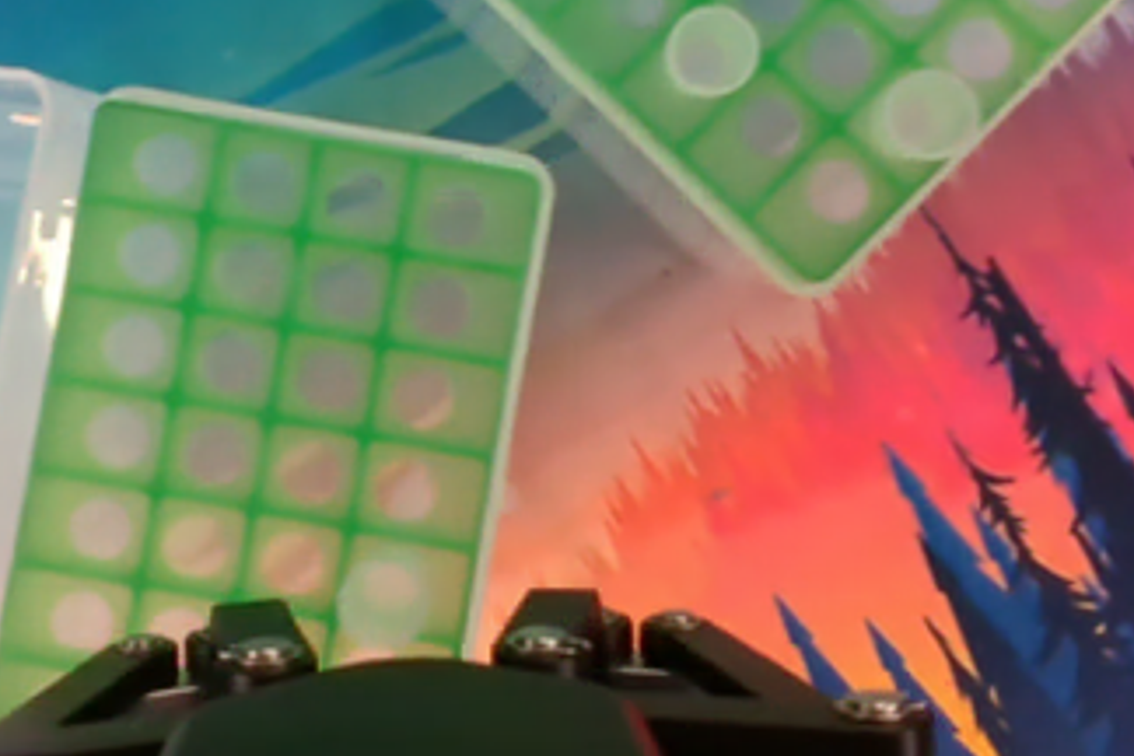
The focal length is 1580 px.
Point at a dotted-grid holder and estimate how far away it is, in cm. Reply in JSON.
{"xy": [302, 274], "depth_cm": 28.7}
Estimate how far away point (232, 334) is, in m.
0.29
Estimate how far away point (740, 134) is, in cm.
28.5
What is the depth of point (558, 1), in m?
0.29
